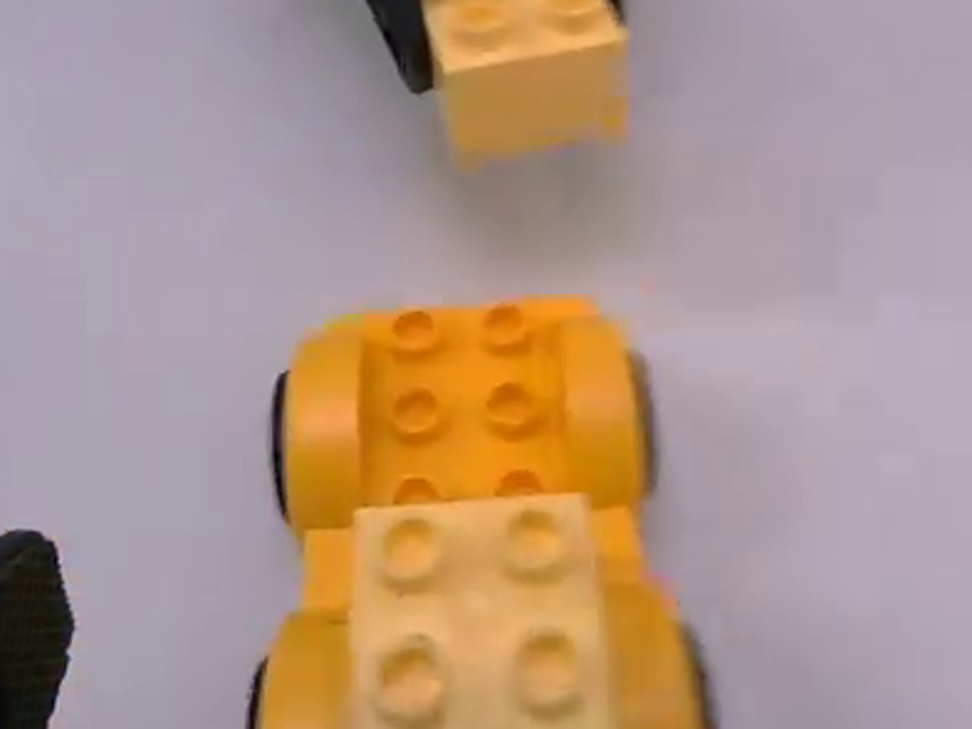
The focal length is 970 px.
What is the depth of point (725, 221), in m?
0.22
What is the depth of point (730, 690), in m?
0.15
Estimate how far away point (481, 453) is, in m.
0.15
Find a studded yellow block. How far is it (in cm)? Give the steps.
Position in the image: (525, 35)
Endpoints: (436, 65), (624, 34)
Apparent size = √((624 - 436)² + (65 - 34)²) = 191 px
Physical size ≈ 3.2 cm
Distance from the camera = focal length · physical size / apparent size = 970 · 3.2 / 191 = 16.3 cm
